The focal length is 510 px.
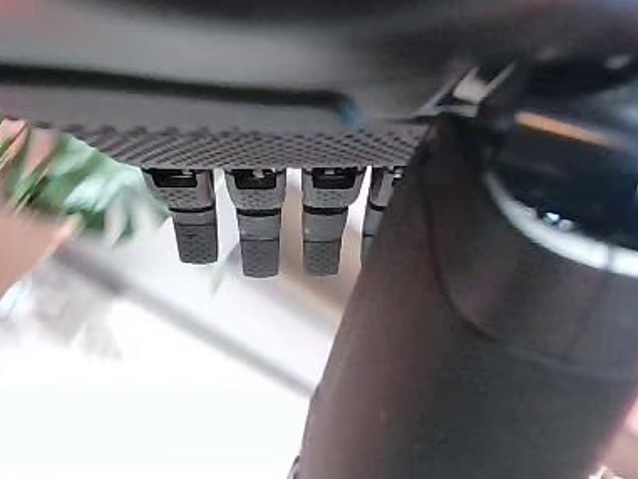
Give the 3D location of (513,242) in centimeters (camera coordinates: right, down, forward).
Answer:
(2.1, 0.0, 5.7)

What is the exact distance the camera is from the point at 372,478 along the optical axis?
75 millimetres

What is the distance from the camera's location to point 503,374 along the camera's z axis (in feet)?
0.199

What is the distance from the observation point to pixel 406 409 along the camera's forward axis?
6.9 centimetres

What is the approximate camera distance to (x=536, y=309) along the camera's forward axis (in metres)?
0.056

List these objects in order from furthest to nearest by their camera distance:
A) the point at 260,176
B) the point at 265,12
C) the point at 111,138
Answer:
the point at 260,176 > the point at 111,138 > the point at 265,12

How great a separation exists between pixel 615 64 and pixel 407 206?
0.092 feet

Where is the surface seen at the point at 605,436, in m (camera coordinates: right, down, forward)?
(0.037, 0.026, 0.065)

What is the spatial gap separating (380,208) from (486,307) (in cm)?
8.0

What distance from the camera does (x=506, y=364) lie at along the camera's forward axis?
2.36 inches

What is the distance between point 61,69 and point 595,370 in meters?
0.070

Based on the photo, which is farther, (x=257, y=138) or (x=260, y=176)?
(x=260, y=176)

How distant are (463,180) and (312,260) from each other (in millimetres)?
138

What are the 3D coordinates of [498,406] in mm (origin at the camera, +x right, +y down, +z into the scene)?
(22, 21, 63)

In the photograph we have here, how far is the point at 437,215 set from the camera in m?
0.065

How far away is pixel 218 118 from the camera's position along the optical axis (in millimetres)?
68

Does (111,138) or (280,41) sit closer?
(280,41)

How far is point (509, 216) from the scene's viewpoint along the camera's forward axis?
58 millimetres

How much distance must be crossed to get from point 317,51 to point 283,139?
3.6 centimetres

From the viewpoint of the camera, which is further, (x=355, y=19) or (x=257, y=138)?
(x=257, y=138)

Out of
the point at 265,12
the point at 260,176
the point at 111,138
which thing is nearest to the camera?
the point at 265,12

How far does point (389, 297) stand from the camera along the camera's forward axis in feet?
0.231
